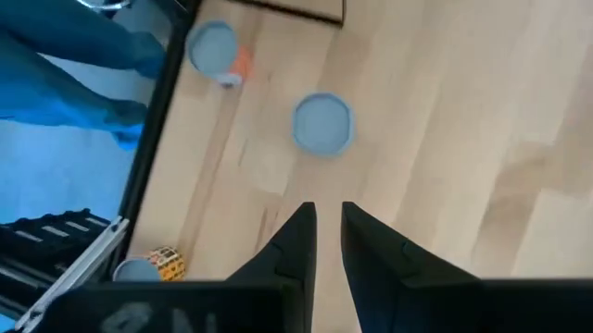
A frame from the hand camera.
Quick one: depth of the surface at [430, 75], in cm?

35.8 cm.

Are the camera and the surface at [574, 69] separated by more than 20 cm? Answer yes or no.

yes

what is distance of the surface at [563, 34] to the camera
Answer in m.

0.337 m.

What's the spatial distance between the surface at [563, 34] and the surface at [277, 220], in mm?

Looks like 397 mm.

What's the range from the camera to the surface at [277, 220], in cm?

I'd say 38.6 cm.

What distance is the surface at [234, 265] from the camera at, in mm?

About 396 mm.

